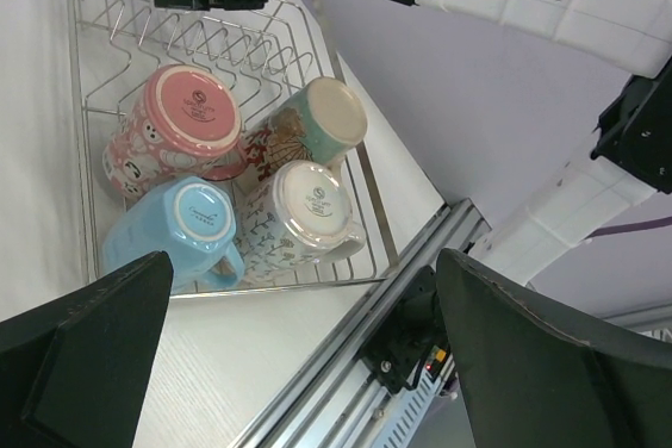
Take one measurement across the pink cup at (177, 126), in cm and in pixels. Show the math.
Actual span ≈ 11.4 cm
Opposite edges: (111, 140), (238, 114)
Apparent span = √((238 - 111)² + (140 - 114)²) = 130 px
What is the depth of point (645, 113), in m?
0.313
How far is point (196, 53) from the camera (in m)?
0.592
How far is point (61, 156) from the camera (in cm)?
44.2
